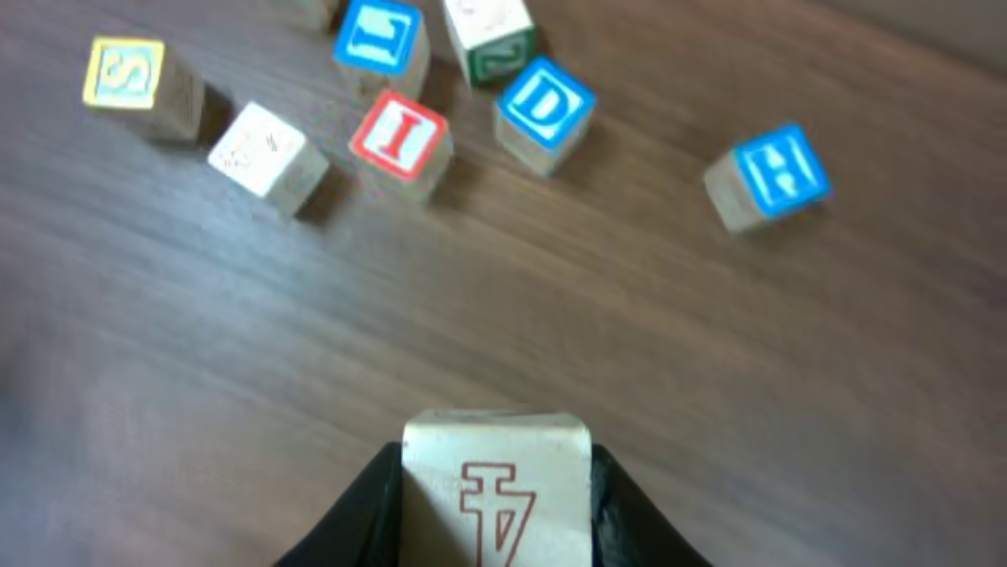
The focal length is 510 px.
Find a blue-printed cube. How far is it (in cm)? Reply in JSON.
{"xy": [543, 109], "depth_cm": 20.2}
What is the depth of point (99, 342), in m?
0.22
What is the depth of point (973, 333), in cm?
22.2
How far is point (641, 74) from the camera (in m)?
0.24
